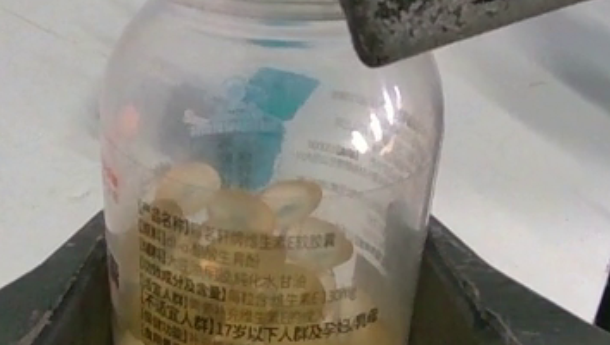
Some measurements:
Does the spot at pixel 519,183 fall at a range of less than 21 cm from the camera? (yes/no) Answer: no
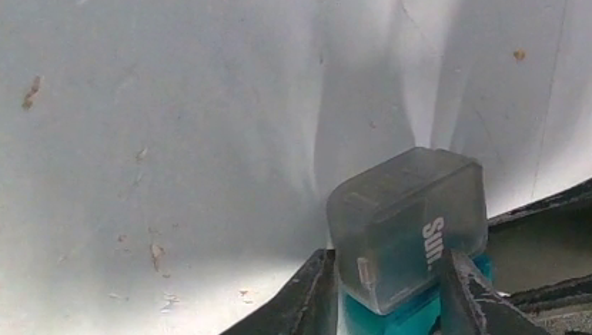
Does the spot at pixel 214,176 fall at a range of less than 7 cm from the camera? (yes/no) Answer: no
